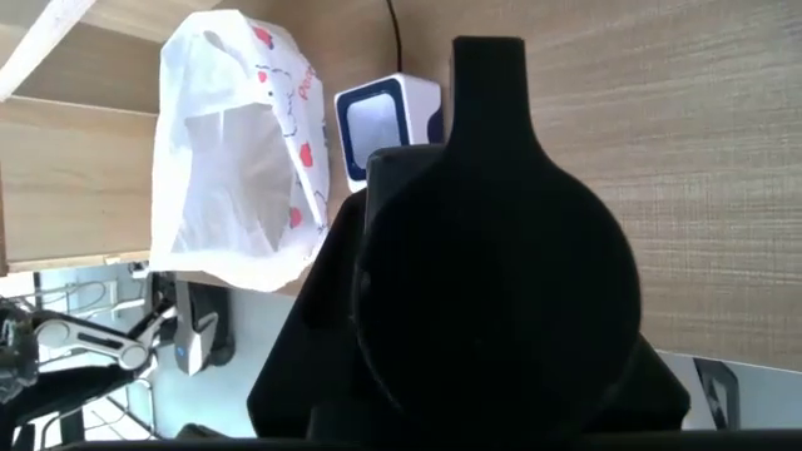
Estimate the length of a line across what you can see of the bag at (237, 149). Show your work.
Real size: about 20.2 cm
Edges: (154, 146), (325, 154)
Size in the image = sqrt((325 - 154)^2 + (154 - 146)^2) = 171 px
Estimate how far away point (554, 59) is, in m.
0.354
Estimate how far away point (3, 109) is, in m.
0.652
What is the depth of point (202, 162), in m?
0.574
